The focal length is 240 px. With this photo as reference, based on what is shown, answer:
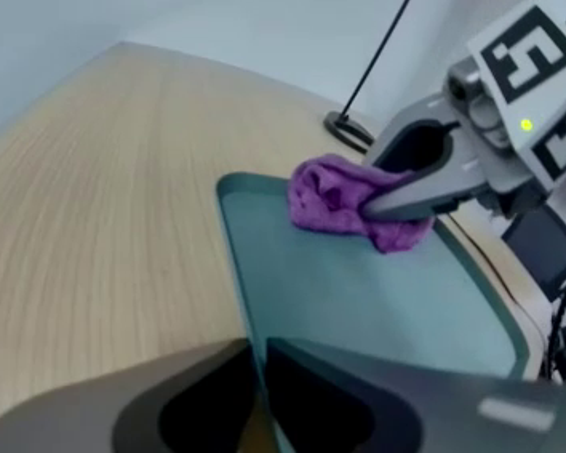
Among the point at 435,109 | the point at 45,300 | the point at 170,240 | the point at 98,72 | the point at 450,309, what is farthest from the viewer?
the point at 98,72

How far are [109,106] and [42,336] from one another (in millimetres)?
269

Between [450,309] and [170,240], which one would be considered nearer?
[170,240]

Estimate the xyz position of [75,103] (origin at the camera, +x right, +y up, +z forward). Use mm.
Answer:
(-231, 145, 196)

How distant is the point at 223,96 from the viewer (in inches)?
15.43

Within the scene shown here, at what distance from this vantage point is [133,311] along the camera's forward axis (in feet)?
0.314

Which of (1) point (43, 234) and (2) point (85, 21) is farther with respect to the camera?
(2) point (85, 21)

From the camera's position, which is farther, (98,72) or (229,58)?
(229,58)

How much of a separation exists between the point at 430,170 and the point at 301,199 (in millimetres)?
98

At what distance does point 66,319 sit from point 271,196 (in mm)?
180

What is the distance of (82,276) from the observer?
3.63 inches

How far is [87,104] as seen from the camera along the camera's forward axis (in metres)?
0.203

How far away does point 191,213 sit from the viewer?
16.0 centimetres

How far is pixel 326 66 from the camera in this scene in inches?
28.78

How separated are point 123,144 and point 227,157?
0.105 metres

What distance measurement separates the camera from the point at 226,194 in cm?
19.8

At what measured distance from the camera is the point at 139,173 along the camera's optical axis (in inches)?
6.52

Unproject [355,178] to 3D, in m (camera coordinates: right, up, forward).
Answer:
(0.057, 0.037, 0.186)

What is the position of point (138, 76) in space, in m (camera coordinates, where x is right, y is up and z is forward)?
(-0.242, 0.267, 0.331)

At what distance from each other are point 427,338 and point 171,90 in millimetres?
456

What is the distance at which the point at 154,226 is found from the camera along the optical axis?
13.7 centimetres

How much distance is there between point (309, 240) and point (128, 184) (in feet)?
0.480

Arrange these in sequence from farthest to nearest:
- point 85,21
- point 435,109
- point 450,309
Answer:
point 85,21 > point 450,309 > point 435,109
